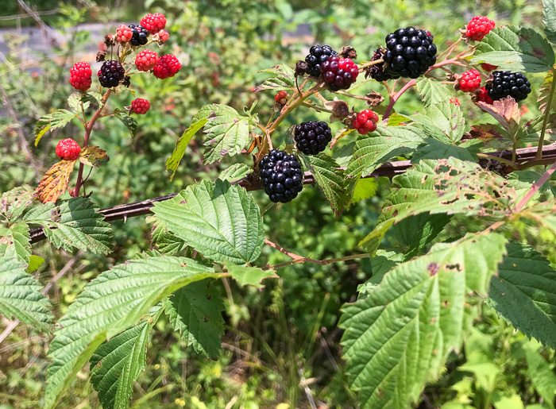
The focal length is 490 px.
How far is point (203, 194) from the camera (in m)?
0.20
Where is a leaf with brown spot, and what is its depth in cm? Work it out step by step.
Position in the image: (55, 181)
Edges: (40, 201), (71, 160)
Span in pixels = √((71 - 40)² + (201 - 160)²) = 51 px
True span ≈ 2.2 cm
Distance = focal length · true span / span in pixels = 490 · 2.2 / 51 = 21.1 cm
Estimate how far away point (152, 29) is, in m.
0.22
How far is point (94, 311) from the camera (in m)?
0.16
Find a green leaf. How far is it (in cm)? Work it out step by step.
Position in the image: (440, 194)
Edges: (359, 244), (503, 179)
Span in pixels = √((503 - 359)² + (244 - 179)²) = 158 px
True span ≈ 5.3 cm
Distance = focal length · true span / span in pixels = 490 · 5.3 / 158 = 16.4 cm
